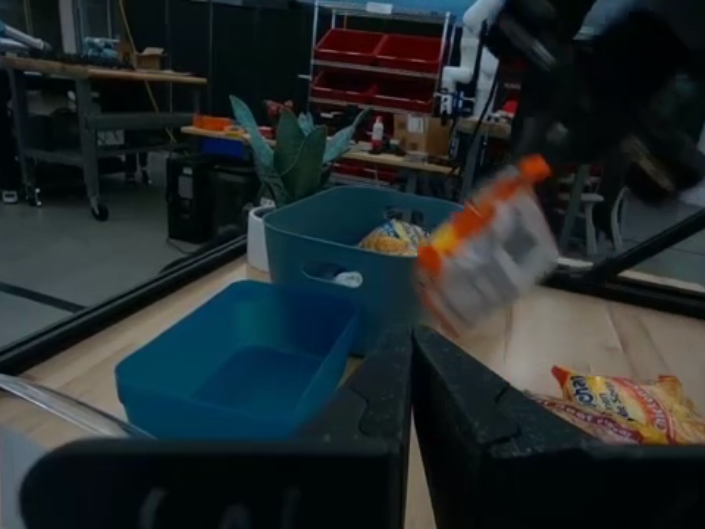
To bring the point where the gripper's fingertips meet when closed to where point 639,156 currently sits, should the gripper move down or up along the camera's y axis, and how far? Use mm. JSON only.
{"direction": "up", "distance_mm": 95}

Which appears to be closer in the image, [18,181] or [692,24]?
[692,24]

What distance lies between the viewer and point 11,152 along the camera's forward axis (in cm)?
363.7

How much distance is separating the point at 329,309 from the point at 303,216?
148mm

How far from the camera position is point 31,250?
9.142 feet

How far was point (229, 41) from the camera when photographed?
151.07 inches

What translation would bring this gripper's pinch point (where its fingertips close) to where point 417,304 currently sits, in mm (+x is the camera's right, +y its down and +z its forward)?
(48, 19, 348)

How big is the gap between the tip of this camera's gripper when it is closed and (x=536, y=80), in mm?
292

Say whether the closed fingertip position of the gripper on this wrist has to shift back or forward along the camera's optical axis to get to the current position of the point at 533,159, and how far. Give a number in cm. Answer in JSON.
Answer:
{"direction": "forward", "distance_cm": 20.2}

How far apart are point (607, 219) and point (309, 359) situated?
2.419 meters

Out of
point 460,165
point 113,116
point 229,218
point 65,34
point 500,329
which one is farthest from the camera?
point 65,34

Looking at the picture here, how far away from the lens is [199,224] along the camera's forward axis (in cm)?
316.3

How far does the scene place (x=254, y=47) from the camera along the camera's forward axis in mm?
3786

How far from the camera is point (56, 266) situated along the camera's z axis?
2.606 meters

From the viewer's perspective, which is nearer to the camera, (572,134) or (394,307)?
(572,134)

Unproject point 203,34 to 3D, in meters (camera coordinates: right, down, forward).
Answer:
(-1.206, -1.864, 3.901)

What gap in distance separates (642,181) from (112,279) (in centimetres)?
265.5

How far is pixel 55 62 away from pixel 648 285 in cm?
405.3

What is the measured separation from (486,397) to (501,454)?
0.015 meters

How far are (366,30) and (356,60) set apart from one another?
0.281m

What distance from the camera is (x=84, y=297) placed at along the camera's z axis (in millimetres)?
2319

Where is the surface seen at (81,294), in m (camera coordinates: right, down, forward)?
(-1.312, 0.147, 2.349)

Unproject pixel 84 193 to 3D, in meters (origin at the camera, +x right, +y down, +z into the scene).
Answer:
(-2.197, -0.584, 3.981)

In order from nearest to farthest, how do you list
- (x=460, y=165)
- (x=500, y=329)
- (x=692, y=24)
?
1. (x=692, y=24)
2. (x=500, y=329)
3. (x=460, y=165)

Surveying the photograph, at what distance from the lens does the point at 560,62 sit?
31.7 centimetres

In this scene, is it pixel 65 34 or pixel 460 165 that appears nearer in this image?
pixel 460 165

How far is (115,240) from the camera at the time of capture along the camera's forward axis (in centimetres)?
306.9
